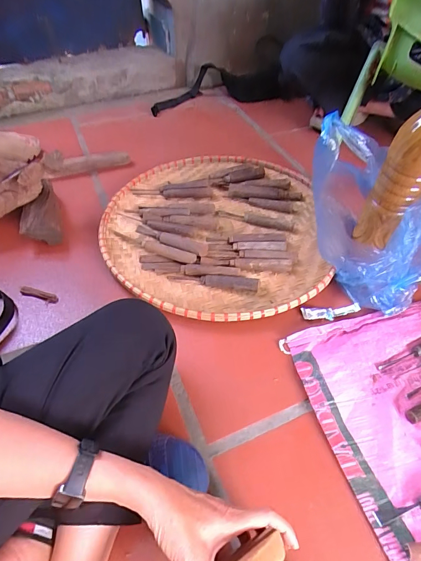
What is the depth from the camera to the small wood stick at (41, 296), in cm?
64.2
